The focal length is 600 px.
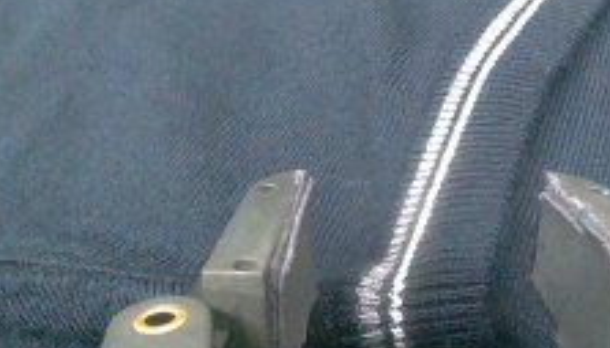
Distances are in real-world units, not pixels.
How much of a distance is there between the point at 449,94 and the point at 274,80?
5.2cm

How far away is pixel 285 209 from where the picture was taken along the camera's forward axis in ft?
0.299

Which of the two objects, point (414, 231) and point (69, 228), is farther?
point (69, 228)

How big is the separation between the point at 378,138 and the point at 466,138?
0.024 metres

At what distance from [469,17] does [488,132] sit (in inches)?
2.08

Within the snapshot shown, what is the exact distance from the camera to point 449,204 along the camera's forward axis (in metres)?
0.113

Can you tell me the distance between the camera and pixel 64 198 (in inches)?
5.81

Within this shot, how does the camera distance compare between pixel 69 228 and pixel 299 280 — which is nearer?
pixel 299 280

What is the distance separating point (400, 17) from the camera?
17.9 cm

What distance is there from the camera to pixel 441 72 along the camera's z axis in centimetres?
15.7

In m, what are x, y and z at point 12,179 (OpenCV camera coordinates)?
(-0.072, 0.002, 0.157)

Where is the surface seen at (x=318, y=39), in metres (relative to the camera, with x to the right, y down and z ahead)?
(0.005, -0.040, 0.180)

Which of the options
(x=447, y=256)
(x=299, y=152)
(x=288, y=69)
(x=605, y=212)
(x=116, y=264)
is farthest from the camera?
(x=288, y=69)

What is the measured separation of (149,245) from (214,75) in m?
0.063

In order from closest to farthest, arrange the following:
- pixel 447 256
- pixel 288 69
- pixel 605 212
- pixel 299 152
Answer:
pixel 605 212 → pixel 447 256 → pixel 299 152 → pixel 288 69

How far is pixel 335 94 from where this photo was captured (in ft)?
0.539

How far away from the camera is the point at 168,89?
0.175 m

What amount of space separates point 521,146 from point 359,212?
39mm

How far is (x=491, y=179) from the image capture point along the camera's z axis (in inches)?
4.63

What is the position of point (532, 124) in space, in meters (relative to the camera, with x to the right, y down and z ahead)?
(0.053, -0.012, 0.134)

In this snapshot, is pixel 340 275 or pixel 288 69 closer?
pixel 340 275

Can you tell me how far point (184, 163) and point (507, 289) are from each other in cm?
8.4

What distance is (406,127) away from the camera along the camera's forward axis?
14.4 centimetres
